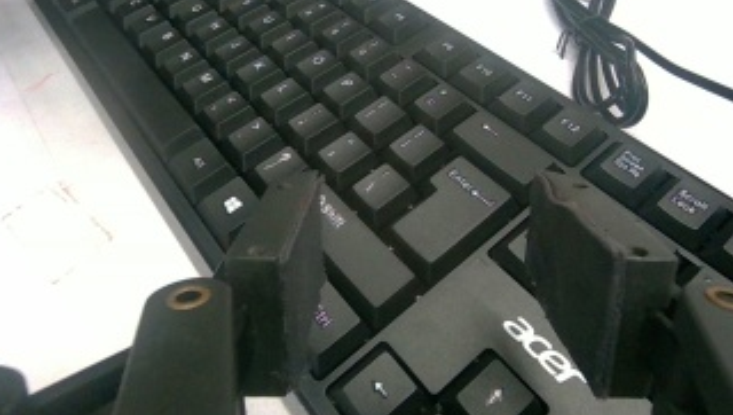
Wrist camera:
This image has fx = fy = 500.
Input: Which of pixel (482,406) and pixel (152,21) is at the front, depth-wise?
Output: Pretty sure it's pixel (482,406).
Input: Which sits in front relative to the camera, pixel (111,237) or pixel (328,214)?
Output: The nearer one is pixel (328,214).
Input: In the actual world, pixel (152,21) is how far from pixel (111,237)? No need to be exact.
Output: My estimate is 103 mm.
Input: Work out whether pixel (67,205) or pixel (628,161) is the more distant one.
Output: The more distant is pixel (67,205).
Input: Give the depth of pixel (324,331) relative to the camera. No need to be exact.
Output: Roughly 129 mm.
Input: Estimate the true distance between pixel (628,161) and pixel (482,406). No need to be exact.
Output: Roughly 85 mm.
